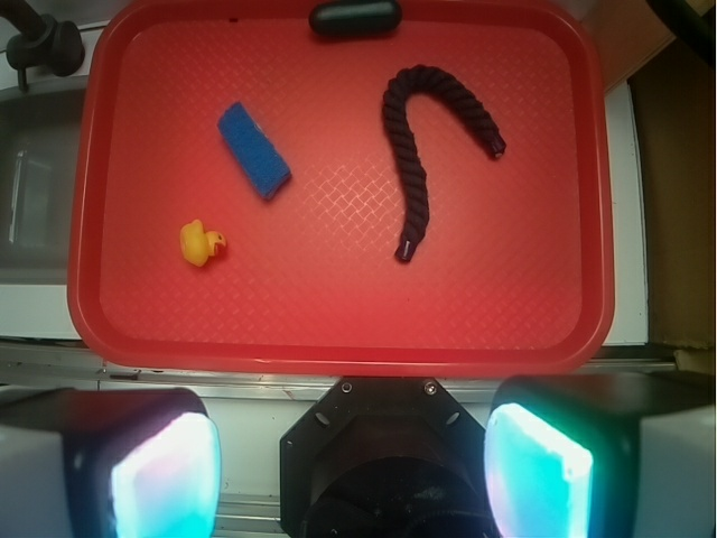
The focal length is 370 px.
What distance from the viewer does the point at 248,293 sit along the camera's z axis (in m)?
0.28

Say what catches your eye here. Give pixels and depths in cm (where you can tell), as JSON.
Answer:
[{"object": "capsule", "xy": [355, 17], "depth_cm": 28.2}, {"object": "duck", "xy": [199, 242], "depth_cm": 26.2}, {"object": "rope", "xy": [403, 139]}, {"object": "sponge", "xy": [254, 149], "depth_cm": 26.9}, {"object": "tray", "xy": [337, 337], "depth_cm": 28.2}]

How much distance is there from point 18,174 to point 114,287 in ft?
0.47

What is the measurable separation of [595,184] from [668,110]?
0.274ft

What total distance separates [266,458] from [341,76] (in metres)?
0.31

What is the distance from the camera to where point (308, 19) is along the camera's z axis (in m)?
0.29

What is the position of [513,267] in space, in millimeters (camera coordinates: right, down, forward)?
(134, -5, 283)

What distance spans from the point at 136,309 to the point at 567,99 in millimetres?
388

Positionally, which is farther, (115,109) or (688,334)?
(115,109)

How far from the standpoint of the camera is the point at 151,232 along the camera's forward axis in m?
0.29

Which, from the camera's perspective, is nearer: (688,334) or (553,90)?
(688,334)

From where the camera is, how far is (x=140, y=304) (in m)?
0.28

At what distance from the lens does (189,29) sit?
0.30 m

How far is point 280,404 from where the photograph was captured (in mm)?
280

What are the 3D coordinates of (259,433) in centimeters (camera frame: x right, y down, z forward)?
(-6.2, 12.1, 27.9)

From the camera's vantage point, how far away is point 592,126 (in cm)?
27.9

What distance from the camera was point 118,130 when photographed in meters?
0.29
